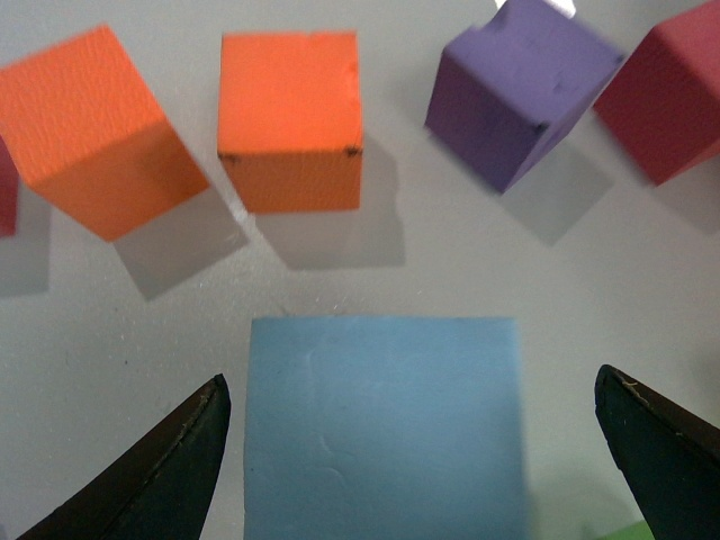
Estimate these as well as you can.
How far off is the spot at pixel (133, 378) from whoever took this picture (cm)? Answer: 20.9 cm
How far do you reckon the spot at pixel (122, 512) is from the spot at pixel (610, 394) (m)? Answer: 0.094 m
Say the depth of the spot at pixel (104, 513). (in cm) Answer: 6.3 cm
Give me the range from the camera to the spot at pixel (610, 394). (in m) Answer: 0.096 m
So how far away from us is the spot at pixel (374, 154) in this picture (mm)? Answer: 246 mm
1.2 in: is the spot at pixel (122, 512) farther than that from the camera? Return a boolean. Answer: True
